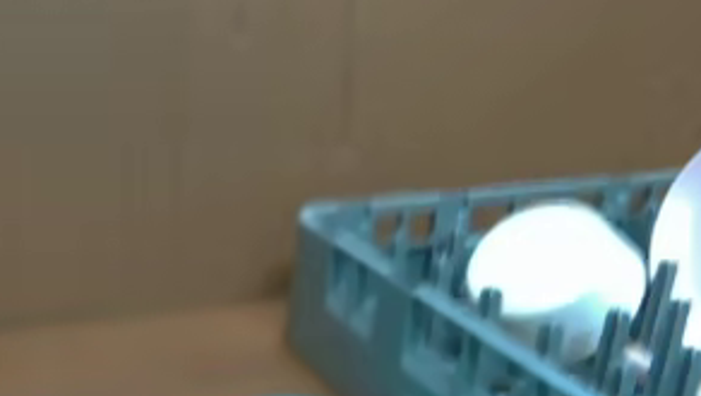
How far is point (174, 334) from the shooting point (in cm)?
60.2

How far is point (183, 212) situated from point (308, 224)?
0.410 ft

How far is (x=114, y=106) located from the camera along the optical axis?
58.4 centimetres

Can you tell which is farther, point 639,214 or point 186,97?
point 639,214

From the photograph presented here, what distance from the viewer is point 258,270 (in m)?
0.679

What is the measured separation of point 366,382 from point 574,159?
1.290 ft

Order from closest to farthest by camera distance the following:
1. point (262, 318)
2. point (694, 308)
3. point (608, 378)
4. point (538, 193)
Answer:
point (608, 378), point (694, 308), point (262, 318), point (538, 193)

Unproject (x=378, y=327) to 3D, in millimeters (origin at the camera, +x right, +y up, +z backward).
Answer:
(16, -82, -493)

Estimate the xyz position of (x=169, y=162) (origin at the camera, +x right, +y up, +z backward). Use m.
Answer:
(-0.145, 0.028, -0.616)

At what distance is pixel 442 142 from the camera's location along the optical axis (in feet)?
2.378

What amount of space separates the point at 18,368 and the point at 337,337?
0.758 feet

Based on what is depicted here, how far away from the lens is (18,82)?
548 mm

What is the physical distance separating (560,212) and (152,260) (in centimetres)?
31.9

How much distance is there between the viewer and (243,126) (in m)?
0.635

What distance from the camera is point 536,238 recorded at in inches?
21.66

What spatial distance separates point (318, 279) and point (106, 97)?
21.0cm

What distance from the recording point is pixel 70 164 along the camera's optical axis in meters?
0.582

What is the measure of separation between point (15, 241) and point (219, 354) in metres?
0.181

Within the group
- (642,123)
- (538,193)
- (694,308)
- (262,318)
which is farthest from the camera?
(642,123)

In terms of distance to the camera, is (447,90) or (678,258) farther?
(447,90)

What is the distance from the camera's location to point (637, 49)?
79.4cm

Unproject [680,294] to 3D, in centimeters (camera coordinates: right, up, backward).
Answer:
(23.6, -7.1, -58.5)
